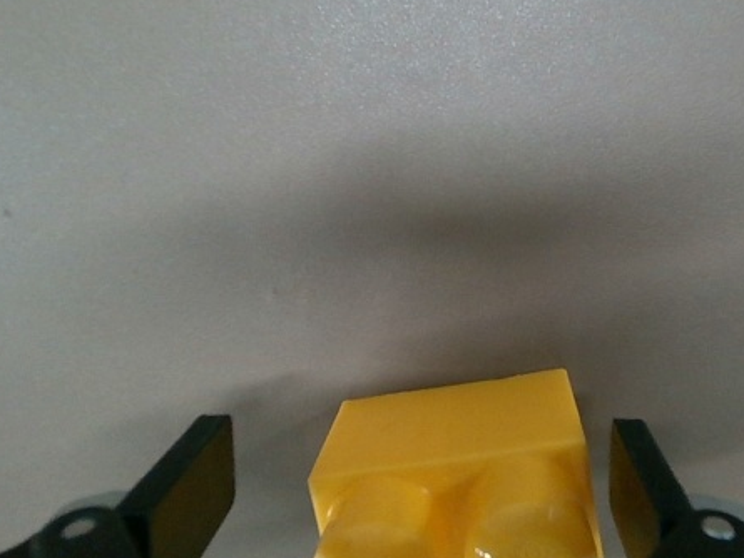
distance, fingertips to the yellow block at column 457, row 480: 1 in
